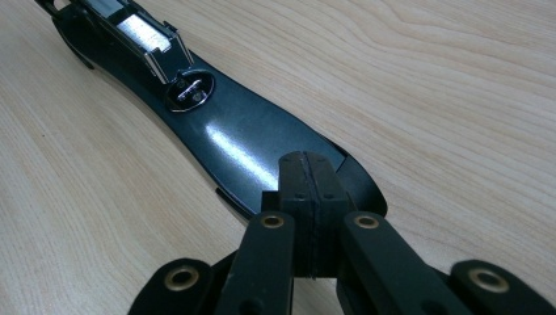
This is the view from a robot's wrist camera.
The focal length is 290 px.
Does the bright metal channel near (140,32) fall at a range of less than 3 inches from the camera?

no

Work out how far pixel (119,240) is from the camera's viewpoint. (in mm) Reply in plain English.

Pixel (119,240) sits 129 millimeters from the camera.

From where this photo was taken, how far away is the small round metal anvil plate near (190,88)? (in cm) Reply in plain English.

The small round metal anvil plate near (190,88) appears at a camera distance of 14.4 centimeters.

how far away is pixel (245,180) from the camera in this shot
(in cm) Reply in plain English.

Seen from the camera, pixel (245,180) lies at a depth of 11.5 centimeters.

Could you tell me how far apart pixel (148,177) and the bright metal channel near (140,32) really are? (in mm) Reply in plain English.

The estimated distance from the bright metal channel near (140,32) to pixel (148,177) is 69 millimeters.

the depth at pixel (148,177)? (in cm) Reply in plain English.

From the lens, pixel (148,177) is about 14.3 centimeters away.

